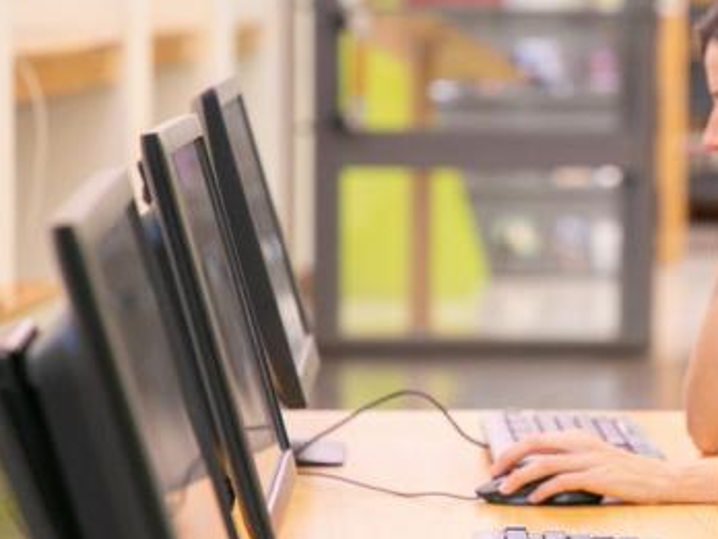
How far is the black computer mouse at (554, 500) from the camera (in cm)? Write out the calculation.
Edge pixels: (475, 491), (603, 499)
Physical span: about 11.4 cm
Span in the image = sqrt((603 - 475)^2 + (499 - 491)^2) = 128 px
Focal length: about 3730 px
Distance = focal length * physical span / span in the image = 3730 * 11.4 / 128 = 332.2 cm
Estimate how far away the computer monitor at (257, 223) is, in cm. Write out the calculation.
Edge pixels: (212, 86), (306, 408)
Physical span: about 29.8 cm
Span in the image = sqrt((306 - 212)^2 + (408 - 86)^2) = 335 px
Distance = focal length * physical span / span in the image = 3730 * 29.8 / 335 = 331.8 cm
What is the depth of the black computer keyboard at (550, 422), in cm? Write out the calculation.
Edge pixels: (485, 434), (649, 435)
Physical span: about 16.2 cm
Span in the image = sqrt((649 - 485)^2 + (435 - 434)^2) = 164 px
Distance = focal length * physical span / span in the image = 3730 * 16.2 / 164 = 368.5 cm
